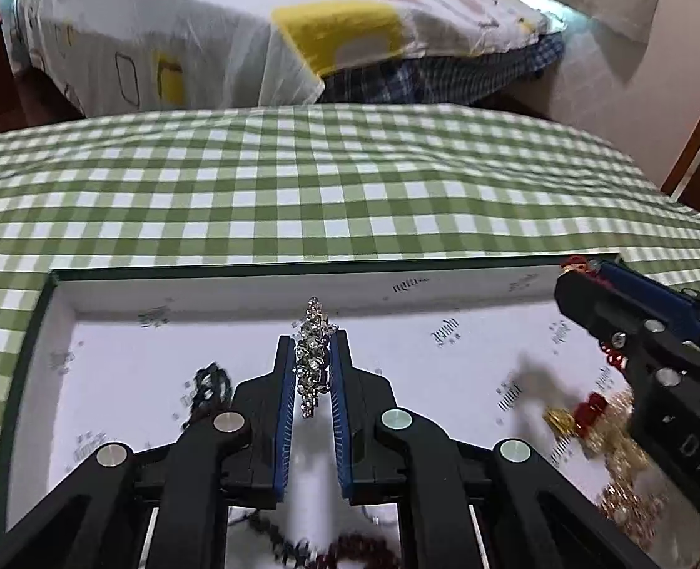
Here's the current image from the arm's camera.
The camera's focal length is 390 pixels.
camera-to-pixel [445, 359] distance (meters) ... 0.19
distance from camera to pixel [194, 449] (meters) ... 0.07
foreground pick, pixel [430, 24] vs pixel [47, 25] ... pixel [430, 24]
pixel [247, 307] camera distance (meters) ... 0.18
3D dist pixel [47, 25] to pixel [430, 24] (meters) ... 1.21
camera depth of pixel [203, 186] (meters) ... 0.24
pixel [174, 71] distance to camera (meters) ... 0.46
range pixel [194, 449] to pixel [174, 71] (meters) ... 0.57
